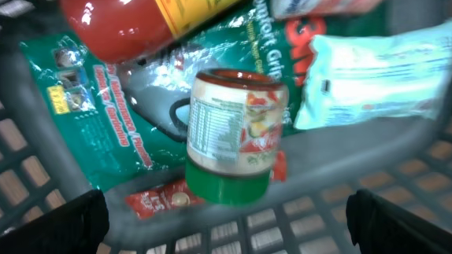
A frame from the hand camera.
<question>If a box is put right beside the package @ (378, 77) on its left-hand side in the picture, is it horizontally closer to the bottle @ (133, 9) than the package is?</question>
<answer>Yes.</answer>
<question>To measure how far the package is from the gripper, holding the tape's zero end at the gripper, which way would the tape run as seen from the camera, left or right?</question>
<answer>Right.</answer>
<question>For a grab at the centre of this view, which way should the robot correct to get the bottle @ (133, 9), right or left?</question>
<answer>Left.</answer>
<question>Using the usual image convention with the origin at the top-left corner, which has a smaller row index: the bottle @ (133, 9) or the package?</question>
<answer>The bottle.</answer>
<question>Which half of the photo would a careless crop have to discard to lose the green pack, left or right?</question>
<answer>Left.</answer>
